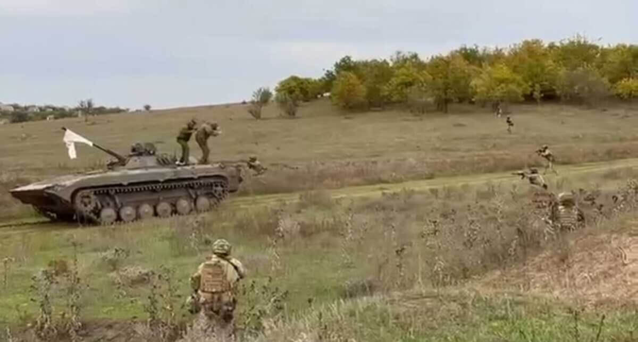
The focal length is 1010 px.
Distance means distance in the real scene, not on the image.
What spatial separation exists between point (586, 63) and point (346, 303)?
61.5 metres

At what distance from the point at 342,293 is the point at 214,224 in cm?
775

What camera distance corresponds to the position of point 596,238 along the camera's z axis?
13750mm

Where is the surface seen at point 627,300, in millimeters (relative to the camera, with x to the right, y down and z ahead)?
(3084, 1296, 10133)

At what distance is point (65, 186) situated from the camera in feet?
74.8

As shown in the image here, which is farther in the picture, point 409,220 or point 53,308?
point 409,220

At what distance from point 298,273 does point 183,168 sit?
439 inches

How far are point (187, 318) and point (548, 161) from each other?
1961 cm

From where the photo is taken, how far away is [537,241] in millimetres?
14195

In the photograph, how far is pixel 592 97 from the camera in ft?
209

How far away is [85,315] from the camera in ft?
41.3

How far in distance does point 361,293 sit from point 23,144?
132 ft

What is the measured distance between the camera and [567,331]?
25.1ft

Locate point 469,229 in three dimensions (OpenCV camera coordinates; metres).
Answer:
(2.24, 0.88, 15.10)

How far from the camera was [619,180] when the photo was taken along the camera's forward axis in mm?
26094

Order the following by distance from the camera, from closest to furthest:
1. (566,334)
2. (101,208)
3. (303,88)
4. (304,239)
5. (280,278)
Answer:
(566,334) < (280,278) < (304,239) < (101,208) < (303,88)

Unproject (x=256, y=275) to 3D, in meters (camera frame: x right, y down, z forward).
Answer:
(-0.90, 1.50, 14.56)

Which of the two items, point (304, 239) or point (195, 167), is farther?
point (195, 167)

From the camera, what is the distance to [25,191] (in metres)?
23.2

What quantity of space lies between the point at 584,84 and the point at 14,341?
5602 centimetres

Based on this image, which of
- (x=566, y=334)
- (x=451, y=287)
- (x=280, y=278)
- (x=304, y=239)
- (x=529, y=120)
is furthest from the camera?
(x=529, y=120)

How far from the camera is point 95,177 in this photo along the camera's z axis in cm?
2342

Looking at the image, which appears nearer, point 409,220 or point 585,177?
point 409,220
